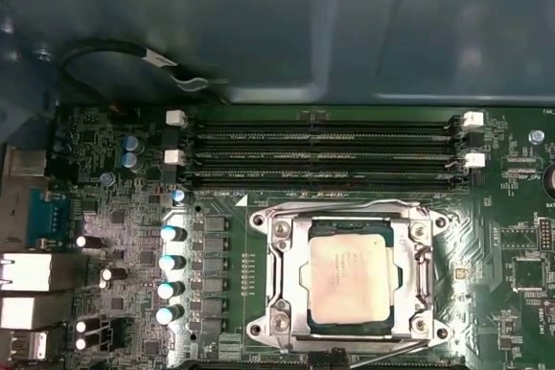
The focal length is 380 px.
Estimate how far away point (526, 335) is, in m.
0.190
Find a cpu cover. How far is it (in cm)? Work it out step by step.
Location: (419, 273)
Edge pixels: (267, 277), (432, 277)
Size in the image = 432 - 267 = 165 px
Physical size ≈ 8.2 cm
Depth = focal length * physical size / size in the image = 380 * 8.2 / 165 = 18.9 cm
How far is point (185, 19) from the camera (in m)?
0.139
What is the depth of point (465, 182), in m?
0.186
